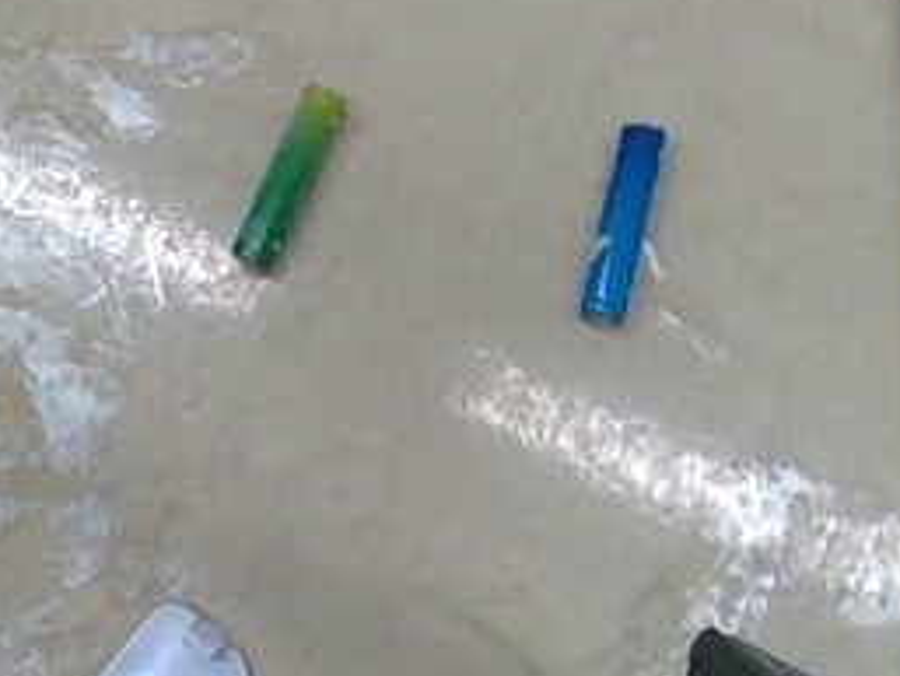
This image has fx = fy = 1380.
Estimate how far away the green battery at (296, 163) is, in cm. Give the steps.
Real size ≈ 4.3 cm
Opposite edges: (251, 263), (332, 88)
Apparent size = √((332 - 251)² + (263 - 88)²) = 193 px
Depth = focal length · real size / apparent size = 1380 · 4.3 / 193 = 30.7 cm
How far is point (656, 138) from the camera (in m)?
0.297
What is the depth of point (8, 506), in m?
0.326
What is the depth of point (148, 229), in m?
0.325
